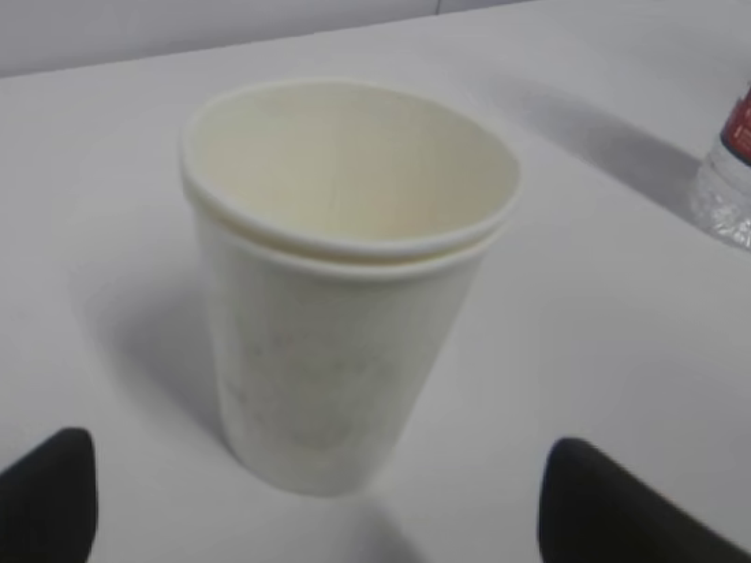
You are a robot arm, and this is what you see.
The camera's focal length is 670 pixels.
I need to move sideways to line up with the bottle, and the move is 6.9 inches to the right.
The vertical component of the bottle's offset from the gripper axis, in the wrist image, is 0.3 inches up.
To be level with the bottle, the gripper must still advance 7.6 inches.
